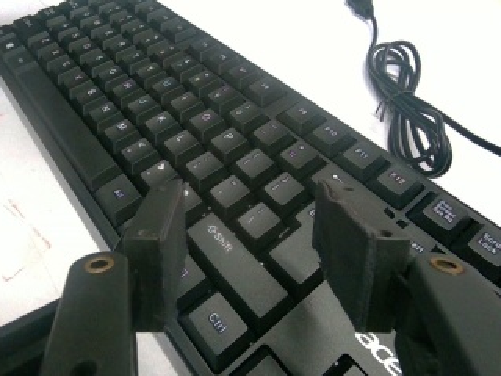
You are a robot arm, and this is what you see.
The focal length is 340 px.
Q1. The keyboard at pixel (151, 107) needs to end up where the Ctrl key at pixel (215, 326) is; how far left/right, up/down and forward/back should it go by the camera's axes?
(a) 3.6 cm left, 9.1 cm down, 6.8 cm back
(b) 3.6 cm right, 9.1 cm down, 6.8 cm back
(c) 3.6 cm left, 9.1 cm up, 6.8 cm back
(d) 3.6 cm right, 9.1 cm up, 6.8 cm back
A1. (b) 3.6 cm right, 9.1 cm down, 6.8 cm back

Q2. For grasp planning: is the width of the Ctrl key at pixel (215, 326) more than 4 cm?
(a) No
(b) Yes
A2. (a) No

